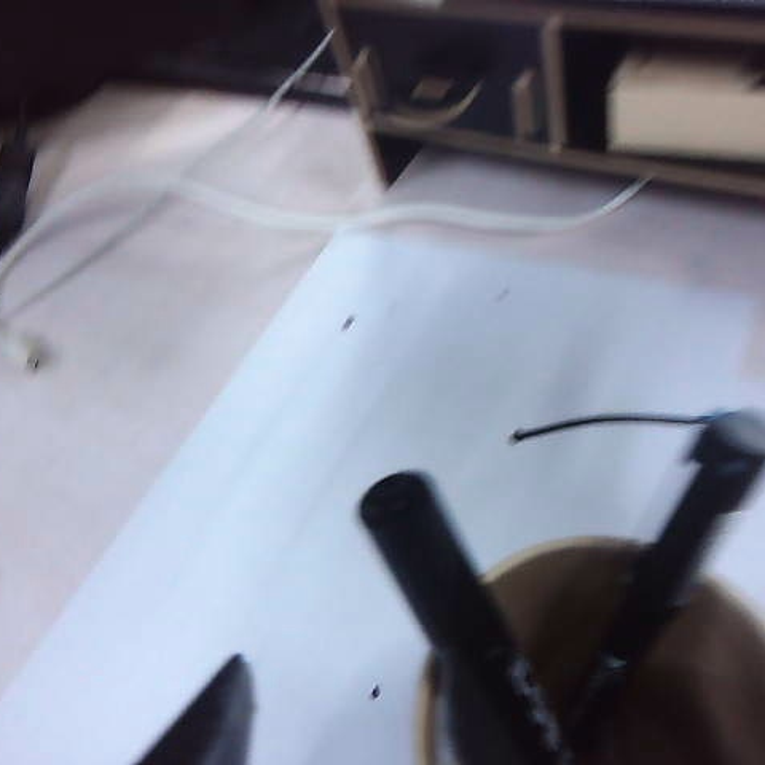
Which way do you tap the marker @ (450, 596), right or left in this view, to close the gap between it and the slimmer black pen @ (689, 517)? right
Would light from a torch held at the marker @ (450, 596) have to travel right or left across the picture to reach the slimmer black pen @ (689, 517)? right
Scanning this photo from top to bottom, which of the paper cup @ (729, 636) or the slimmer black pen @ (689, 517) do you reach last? the paper cup
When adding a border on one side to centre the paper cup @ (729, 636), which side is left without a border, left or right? left
